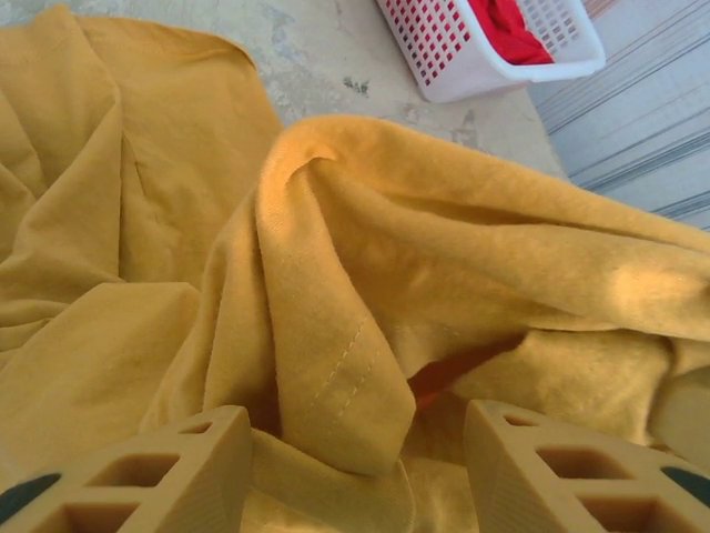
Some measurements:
remaining end effector advance to the white basket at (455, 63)?
A. 50 in B. 15 in C. 27 in
B
Q: Based on the wrist camera image, which vertical direction must the end effector shift to point directly at the white basket?
A. down B. up
B
The white basket, relative to the gripper: left side or right side?
A. right B. left
A
how much to move the arm left or right and up or down so it lines up with the cloth at (322, 274)
A. 0 in left; 1 in up B. 0 in left; 1 in down
A
